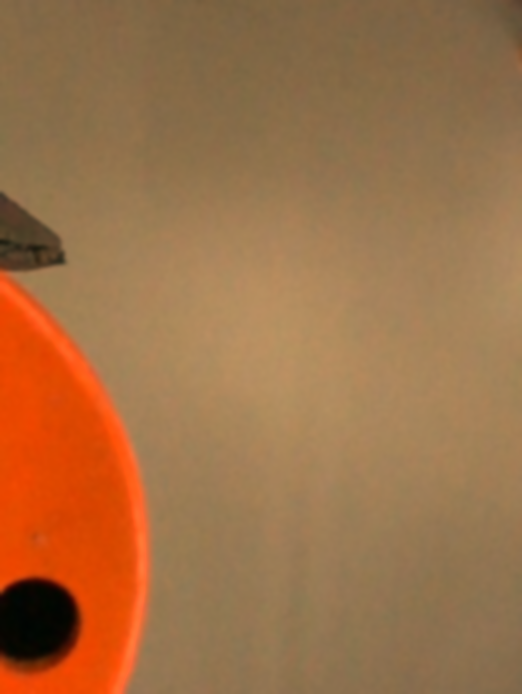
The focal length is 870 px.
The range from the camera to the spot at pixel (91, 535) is 7.1 centimetres.
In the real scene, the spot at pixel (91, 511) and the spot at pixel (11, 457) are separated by 0.8 centimetres, point to point.
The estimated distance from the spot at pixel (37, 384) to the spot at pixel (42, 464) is 0.7 centimetres.
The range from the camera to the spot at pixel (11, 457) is 7.2 centimetres.
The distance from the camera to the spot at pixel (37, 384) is 7.2 centimetres.
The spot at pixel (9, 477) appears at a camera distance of 7.1 centimetres.
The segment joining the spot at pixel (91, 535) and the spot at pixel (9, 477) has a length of 0.8 centimetres.
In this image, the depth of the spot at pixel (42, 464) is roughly 7.2 centimetres.
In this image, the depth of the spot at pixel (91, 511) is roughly 7.1 centimetres.
